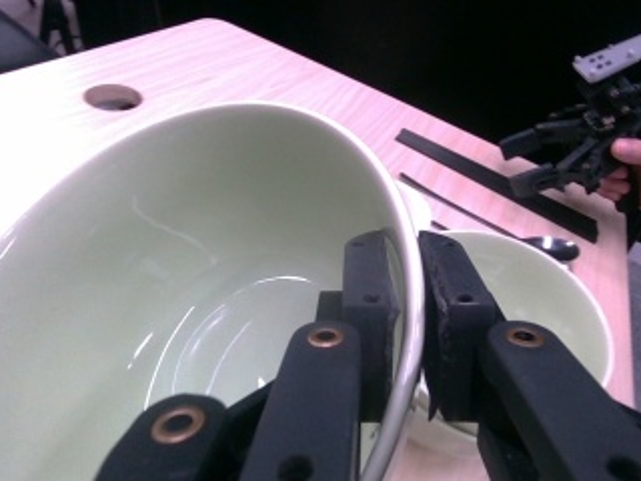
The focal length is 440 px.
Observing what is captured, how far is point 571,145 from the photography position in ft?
1.392

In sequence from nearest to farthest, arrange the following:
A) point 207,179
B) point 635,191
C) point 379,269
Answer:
1. point 379,269
2. point 207,179
3. point 635,191

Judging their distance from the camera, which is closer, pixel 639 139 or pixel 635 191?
pixel 639 139

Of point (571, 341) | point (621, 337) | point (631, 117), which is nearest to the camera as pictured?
point (571, 341)

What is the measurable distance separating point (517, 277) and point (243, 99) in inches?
13.77

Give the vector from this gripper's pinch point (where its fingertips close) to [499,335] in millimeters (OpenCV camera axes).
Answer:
(9, 8, -45)

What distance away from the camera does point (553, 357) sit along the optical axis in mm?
61

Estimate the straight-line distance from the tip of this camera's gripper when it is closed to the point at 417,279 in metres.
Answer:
0.028

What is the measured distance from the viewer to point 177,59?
1.677 feet

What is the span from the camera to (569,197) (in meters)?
0.475

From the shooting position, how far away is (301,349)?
67mm

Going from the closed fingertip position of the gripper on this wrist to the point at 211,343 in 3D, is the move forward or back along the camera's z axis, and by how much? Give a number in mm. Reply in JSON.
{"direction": "forward", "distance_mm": 61}

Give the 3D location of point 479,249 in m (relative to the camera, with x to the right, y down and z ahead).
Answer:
(0.098, 0.006, 0.259)

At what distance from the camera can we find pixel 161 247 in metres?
0.171

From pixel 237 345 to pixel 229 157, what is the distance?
7.2 centimetres

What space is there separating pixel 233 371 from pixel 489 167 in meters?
0.413

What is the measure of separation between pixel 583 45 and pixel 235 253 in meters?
0.958

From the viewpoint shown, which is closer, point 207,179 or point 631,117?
point 207,179

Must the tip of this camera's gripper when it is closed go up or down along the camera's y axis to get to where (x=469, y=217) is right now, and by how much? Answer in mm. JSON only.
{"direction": "up", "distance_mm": 30}

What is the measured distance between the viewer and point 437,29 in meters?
0.996

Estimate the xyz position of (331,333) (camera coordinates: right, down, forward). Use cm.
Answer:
(0.2, 1.5, 7.1)

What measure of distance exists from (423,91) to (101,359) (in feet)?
3.554

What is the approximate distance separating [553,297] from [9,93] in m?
0.470

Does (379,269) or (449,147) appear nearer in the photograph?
(379,269)

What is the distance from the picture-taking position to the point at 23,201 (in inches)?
12.65

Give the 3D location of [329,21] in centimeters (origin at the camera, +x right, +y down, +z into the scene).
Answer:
(2.6, -58.3, 115.2)

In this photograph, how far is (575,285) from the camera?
23.1cm
